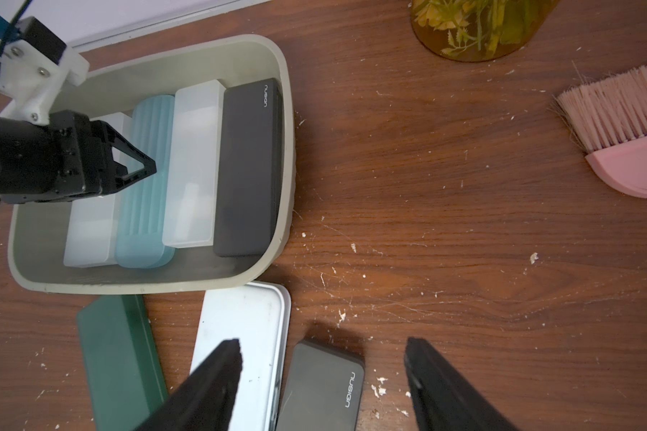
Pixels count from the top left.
Robot, how far up or down in your own frame do you need to shift to line up with the black pencil case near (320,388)? Use a full sentence.
Answer:
In end-effector coordinates, the vertical delta from the gripper's pointing axis to the black pencil case is 13.9 centimetres down.
How big is the sideways gap from the hand to the black pencil case, and which way? Use a full sentence.
Answer:
The left-right offset of the black pencil case with respect to the end effector is 0.9 centimetres right.
Report the distance the black pencil case lies ahead of the fingertips along the gripper's heading. Use a full sentence.
Answer:
The approach-axis offset between the TCP and the black pencil case is 6.8 centimetres.
